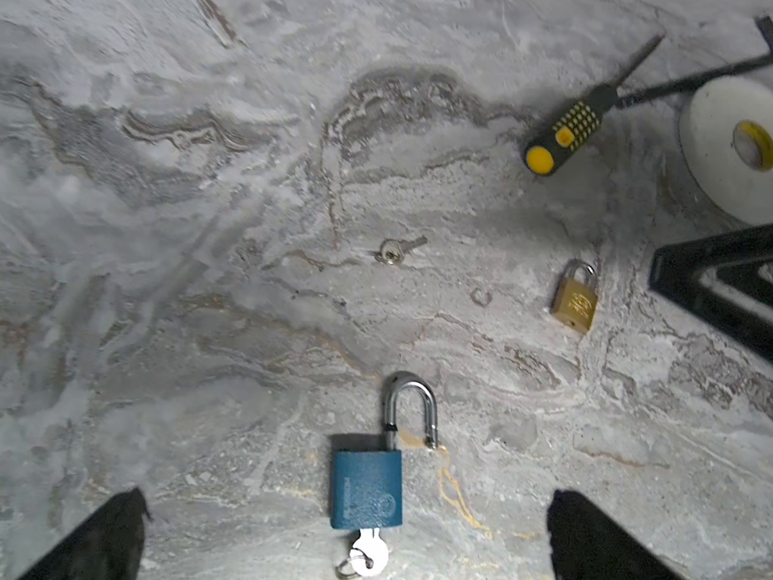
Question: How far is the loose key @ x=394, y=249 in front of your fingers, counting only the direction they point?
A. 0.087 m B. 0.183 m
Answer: B

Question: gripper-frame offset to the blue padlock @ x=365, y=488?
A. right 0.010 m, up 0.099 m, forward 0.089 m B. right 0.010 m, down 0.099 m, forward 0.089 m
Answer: B

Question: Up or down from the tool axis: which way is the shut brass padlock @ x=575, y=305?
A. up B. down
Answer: B

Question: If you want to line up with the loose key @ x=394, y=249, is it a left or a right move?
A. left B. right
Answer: B

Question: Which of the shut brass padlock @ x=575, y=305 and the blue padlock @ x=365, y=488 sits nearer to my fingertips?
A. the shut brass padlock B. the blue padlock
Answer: B

